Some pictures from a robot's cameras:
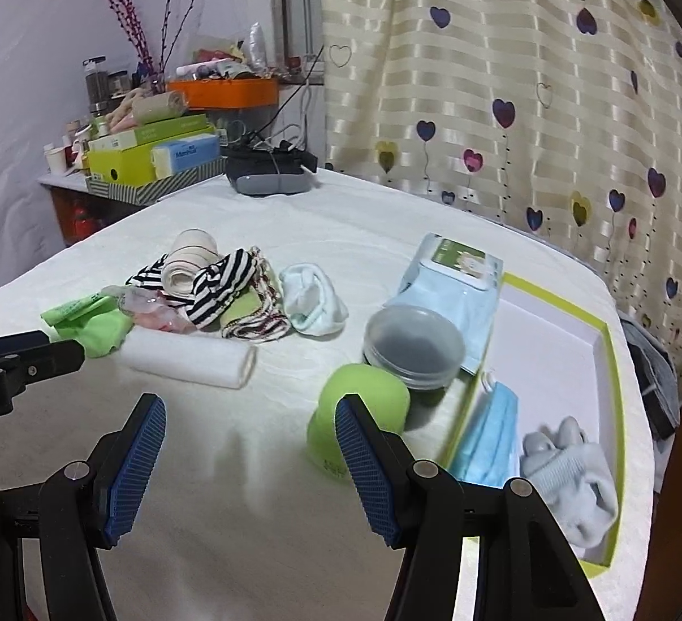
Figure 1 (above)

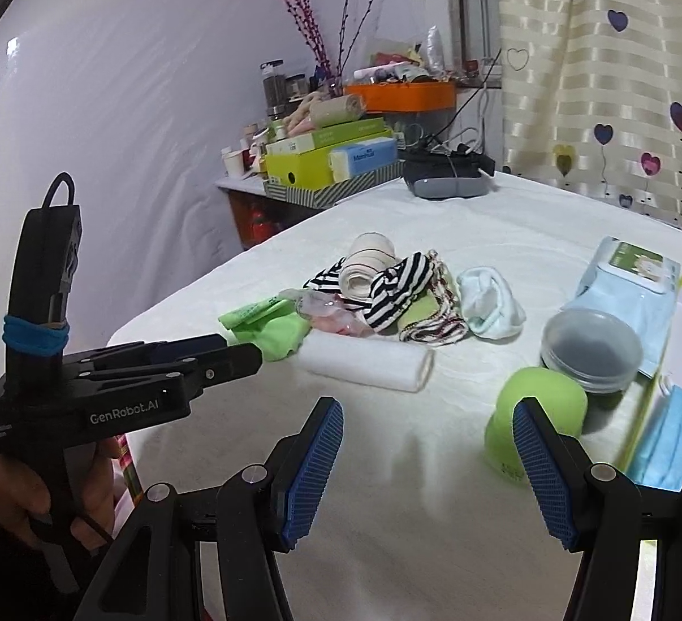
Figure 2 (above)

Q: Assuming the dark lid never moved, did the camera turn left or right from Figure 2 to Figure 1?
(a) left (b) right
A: b
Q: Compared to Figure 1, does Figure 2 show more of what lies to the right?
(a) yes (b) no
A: b
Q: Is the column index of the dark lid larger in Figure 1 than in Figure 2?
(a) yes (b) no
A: b
